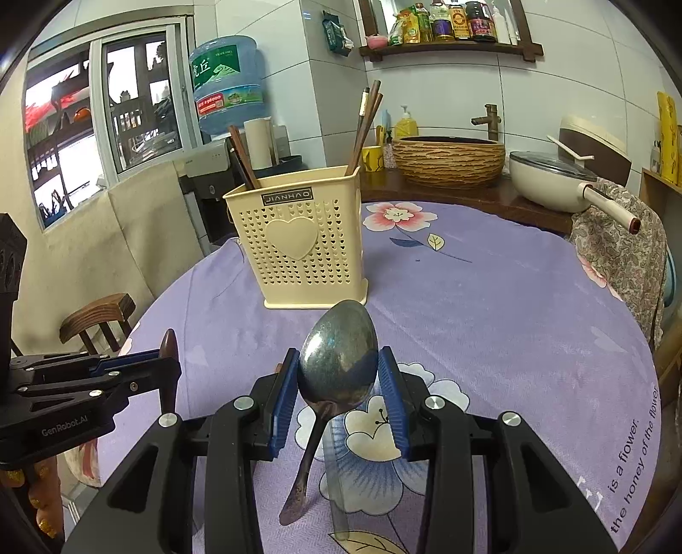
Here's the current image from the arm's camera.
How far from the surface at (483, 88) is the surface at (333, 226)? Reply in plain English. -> It comes to 101.9 centimeters.
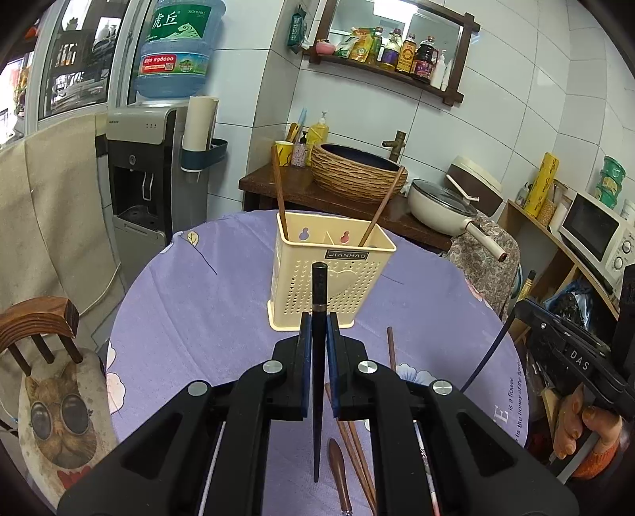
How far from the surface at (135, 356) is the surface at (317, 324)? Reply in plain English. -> It comes to 27.8 centimeters.
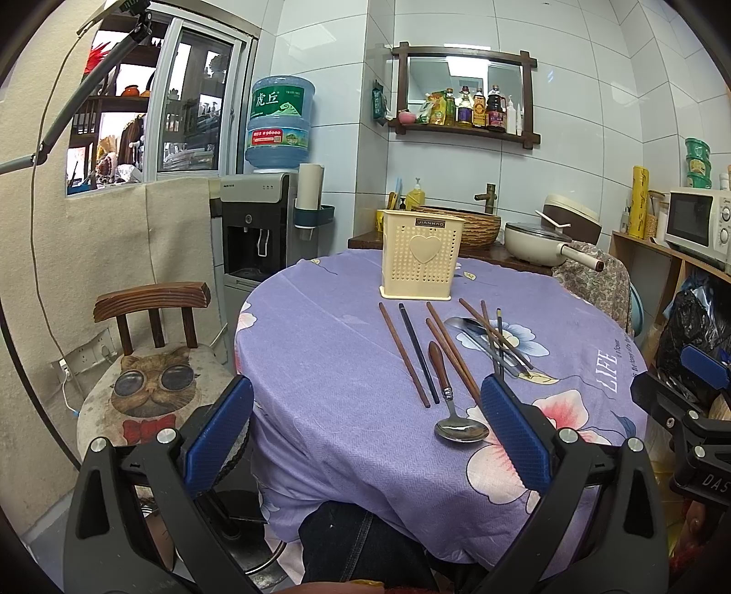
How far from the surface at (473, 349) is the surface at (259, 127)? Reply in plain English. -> It comes to 101.9 centimeters.
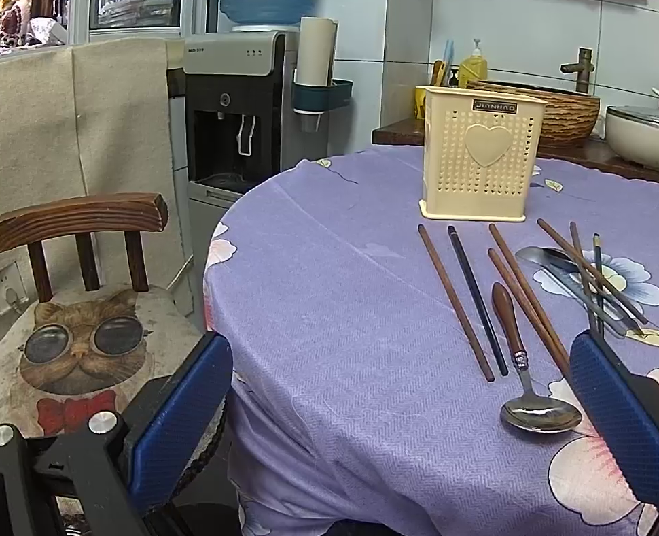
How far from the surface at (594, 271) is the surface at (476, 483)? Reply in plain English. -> It comes to 27.4 centimeters.
